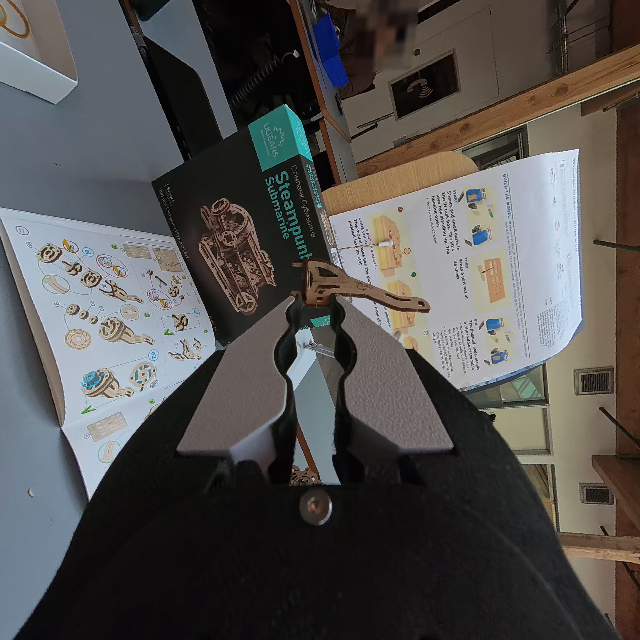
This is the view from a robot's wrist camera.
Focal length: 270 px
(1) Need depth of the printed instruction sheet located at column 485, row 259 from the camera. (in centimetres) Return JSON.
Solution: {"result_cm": 36.3}
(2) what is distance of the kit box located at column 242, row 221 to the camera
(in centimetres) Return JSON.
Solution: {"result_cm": 27.1}
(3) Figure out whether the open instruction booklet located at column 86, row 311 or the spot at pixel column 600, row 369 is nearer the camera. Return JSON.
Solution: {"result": "open instruction booklet located at column 86, row 311"}
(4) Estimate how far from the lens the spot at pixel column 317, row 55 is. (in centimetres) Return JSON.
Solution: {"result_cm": 146.3}
